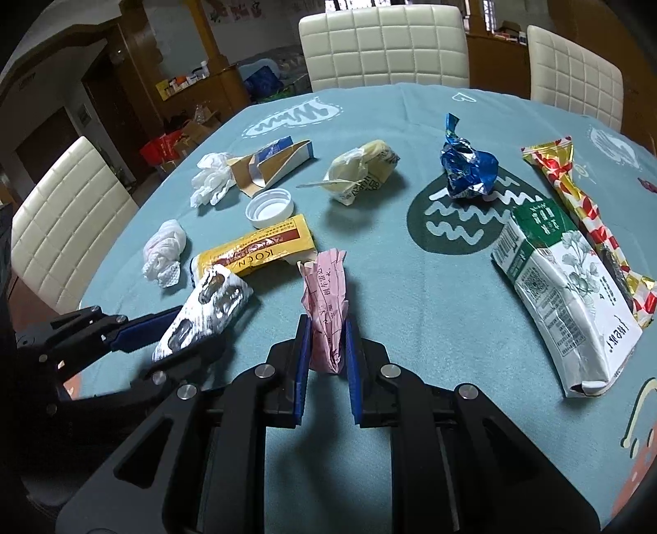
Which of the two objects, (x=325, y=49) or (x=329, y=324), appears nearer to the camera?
(x=329, y=324)

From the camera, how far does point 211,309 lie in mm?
132

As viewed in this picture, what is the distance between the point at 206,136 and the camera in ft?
6.02

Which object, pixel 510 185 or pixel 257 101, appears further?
pixel 257 101

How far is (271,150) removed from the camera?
24.1 cm

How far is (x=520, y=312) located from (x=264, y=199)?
0.691ft

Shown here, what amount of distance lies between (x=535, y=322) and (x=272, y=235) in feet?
0.55

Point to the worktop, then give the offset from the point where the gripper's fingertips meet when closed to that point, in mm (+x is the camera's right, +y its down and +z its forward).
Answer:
[432, 313], offset (55, -10, -3)

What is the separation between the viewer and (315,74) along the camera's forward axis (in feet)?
1.63

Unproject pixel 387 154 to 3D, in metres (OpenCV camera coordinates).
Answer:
(0.043, -0.079, 0.169)

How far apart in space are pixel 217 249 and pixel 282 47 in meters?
5.21

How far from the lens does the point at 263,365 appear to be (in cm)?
7.9

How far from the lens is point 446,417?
62 millimetres

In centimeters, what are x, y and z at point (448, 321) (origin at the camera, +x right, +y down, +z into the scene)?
(6.4, 3.0, 12.1)

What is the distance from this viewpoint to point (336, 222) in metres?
0.18

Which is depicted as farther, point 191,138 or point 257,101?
point 257,101

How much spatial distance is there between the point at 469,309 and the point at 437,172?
13.1cm

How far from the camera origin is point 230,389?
6.7 centimetres

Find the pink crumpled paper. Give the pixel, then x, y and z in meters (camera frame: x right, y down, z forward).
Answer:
(326, 303), at (-0.001, 0.019, 0.118)
